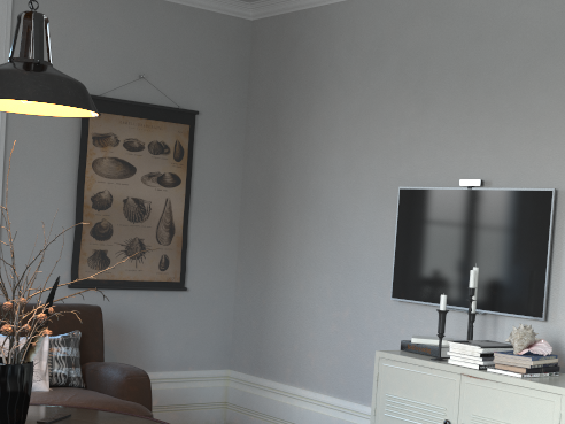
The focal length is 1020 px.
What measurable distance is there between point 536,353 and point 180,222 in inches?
114

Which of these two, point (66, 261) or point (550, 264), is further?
point (66, 261)

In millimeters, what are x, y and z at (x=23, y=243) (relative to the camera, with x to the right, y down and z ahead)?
(-1468, 182, 5923)

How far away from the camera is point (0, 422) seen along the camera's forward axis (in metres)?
3.65

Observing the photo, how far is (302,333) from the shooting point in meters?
6.13

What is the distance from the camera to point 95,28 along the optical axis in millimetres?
6162

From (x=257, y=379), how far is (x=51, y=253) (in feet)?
4.93

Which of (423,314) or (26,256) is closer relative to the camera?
(423,314)

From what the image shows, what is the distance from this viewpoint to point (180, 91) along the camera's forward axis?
6497 millimetres

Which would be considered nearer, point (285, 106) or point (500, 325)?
point (500, 325)

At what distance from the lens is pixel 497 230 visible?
15.9 feet

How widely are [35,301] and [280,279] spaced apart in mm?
1466

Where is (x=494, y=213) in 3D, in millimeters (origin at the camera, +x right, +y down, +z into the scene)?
(1026, 5, 4885)

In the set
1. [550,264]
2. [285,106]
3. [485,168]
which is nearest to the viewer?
[550,264]

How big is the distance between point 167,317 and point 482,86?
2.57 meters

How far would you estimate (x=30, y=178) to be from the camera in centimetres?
595

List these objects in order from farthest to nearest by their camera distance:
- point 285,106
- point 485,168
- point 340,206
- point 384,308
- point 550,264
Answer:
point 285,106 > point 340,206 > point 384,308 > point 485,168 > point 550,264

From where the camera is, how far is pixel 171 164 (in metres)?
6.42

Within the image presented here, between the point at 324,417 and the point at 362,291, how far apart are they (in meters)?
0.78

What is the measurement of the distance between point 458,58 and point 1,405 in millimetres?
2867

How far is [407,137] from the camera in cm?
549

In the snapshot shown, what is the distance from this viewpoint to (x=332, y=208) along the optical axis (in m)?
5.98

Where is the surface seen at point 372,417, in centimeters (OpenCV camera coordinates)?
(43, 98, 478)
